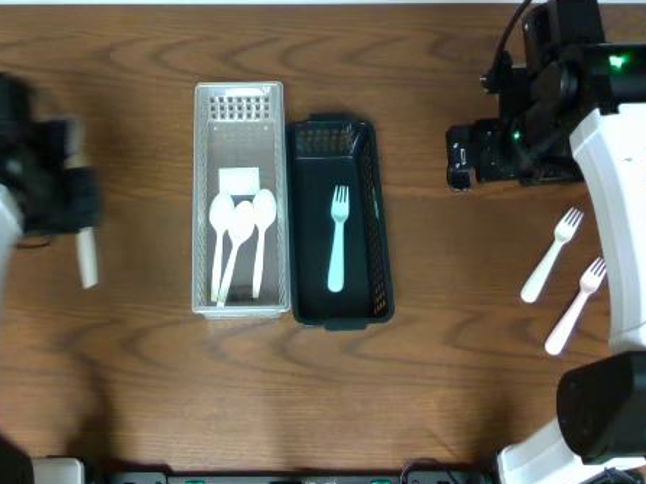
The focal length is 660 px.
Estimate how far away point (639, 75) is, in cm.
48.4
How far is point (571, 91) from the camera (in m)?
0.500
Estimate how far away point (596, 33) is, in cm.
55.6
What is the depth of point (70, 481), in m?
0.658
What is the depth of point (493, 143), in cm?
66.6
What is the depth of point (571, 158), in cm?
66.6
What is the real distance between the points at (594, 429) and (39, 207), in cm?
50.2
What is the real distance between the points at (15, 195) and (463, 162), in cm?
43.9
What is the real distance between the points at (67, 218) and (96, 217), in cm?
3.0
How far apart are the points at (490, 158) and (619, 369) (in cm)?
28.7
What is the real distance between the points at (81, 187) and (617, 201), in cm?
49.4
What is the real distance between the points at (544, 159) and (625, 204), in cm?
16.4
